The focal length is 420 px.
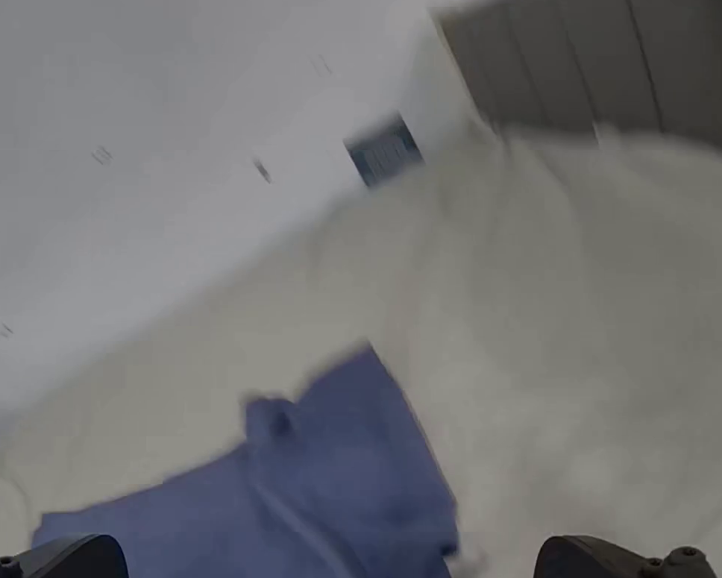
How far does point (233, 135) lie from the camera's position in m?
1.041

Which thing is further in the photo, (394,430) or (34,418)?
(34,418)

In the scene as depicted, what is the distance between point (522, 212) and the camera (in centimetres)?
66.4

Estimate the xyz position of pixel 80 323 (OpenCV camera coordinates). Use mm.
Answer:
(-846, 83, 1093)

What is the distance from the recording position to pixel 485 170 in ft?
3.176

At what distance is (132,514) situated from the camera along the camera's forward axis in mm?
458

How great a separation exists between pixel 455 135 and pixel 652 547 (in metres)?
1.129

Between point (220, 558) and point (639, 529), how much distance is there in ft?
1.214

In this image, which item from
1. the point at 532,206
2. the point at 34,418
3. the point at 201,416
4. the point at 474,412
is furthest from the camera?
the point at 34,418

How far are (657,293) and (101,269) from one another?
125.4 cm

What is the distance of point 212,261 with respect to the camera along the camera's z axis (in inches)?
44.37

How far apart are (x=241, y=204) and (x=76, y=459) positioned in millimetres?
751

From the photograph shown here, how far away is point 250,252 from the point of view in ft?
3.751

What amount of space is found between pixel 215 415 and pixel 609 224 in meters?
0.626

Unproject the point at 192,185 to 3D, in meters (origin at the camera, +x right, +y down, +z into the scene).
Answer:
(-0.442, -0.286, 1.058)

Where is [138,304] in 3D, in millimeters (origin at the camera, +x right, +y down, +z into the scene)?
(-643, 33, 1118)

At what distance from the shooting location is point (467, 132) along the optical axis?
1.145m

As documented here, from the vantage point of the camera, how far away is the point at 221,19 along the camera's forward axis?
93.5 centimetres

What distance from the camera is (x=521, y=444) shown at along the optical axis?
12.67 inches

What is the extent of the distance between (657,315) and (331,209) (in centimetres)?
91.5

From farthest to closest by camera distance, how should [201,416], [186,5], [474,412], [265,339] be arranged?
[186,5] > [265,339] > [201,416] > [474,412]

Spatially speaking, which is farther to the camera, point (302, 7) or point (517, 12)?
point (302, 7)

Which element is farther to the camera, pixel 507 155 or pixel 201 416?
pixel 507 155
